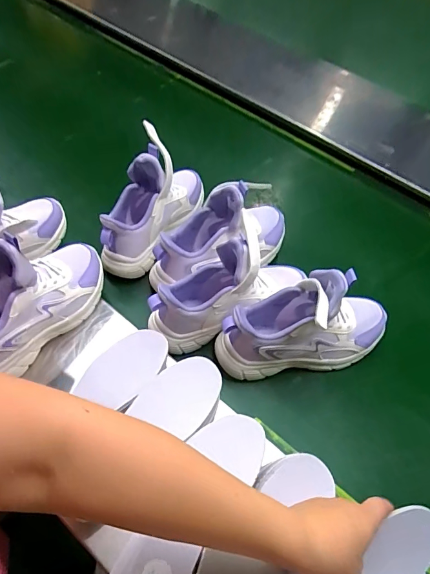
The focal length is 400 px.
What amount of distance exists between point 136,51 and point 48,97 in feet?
0.807

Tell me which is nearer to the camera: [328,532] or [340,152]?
[328,532]

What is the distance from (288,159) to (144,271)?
0.408 meters

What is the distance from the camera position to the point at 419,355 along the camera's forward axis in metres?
0.618

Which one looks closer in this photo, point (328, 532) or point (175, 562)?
point (328, 532)

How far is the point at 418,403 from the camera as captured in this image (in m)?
0.561

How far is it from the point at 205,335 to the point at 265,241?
0.647 feet

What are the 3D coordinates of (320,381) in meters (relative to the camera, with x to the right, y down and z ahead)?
(0.149, 0.141, 0.572)

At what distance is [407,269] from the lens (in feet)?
2.382

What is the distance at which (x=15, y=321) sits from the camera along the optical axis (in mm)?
472

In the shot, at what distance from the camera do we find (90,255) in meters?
0.582

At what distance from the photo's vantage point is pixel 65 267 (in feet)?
1.815

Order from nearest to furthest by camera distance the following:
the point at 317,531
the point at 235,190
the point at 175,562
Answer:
1. the point at 317,531
2. the point at 175,562
3. the point at 235,190

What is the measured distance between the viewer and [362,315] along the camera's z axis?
0.590 meters

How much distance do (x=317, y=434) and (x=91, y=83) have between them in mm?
913

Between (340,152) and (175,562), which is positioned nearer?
(175,562)

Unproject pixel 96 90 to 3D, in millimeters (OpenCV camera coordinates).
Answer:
(-274, -422, 982)

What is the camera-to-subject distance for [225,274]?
611 mm

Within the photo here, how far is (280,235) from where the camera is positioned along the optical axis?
0.705 metres

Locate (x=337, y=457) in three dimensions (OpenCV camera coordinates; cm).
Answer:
(15.7, 22.2, 49.2)

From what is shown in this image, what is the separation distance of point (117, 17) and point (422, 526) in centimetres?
129.7

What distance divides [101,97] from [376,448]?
0.910 meters

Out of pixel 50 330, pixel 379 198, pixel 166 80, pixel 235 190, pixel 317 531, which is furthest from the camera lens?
pixel 166 80
